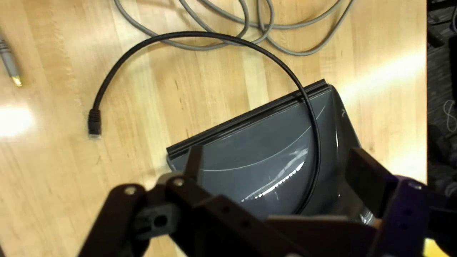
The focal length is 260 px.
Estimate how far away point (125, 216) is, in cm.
9.0
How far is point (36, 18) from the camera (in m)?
0.258
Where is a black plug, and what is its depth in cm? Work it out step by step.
Location: (94, 120)
Endpoints: (93, 109), (94, 135)
Span in pixels = sqrt((94 - 93)^2 + (135 - 109)^2) = 26 px
Actual span: about 2.8 cm
Distance from the camera = focal length * actual span / span in pixels = 260 * 2.8 / 26 = 28.0 cm
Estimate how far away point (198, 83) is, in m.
0.309
